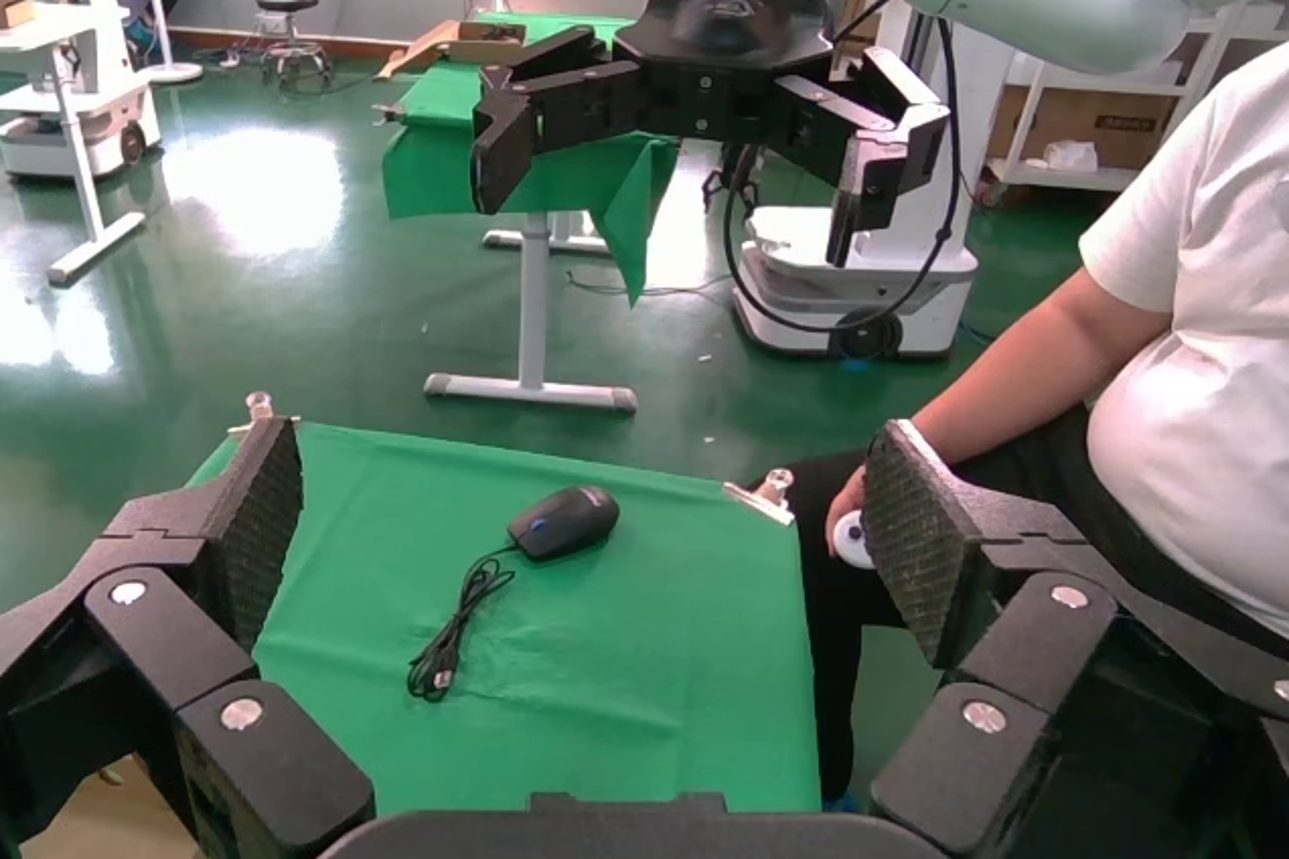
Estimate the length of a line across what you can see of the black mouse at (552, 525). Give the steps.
Physical size ≈ 10.6 cm
Edge pixels: (512, 541), (616, 502)
Size in the image = sqrt((616 - 512)^2 + (541 - 502)^2) = 111 px
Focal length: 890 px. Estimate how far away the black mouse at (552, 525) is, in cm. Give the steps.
Distance from the camera = focal length * physical size / size in the image = 890 * 10.6 / 111 = 85.0 cm
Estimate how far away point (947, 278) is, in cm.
253.4
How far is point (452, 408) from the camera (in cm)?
255.9
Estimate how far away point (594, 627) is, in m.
0.742
